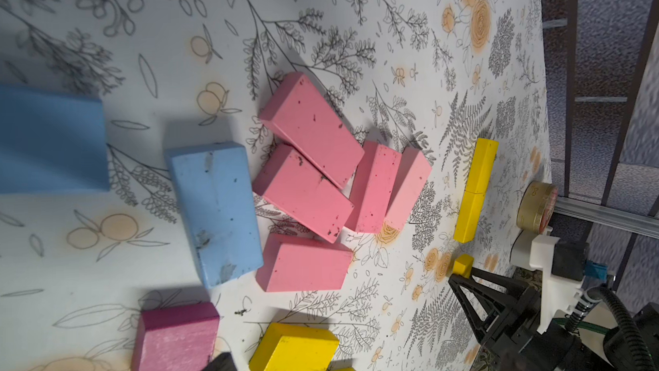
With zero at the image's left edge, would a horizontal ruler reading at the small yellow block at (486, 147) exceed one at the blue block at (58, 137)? yes
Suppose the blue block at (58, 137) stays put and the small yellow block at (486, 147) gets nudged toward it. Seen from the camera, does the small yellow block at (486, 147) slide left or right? left
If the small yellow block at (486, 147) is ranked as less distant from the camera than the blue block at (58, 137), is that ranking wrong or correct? wrong
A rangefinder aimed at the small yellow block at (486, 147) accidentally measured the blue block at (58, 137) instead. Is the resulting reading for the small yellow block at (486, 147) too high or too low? too low
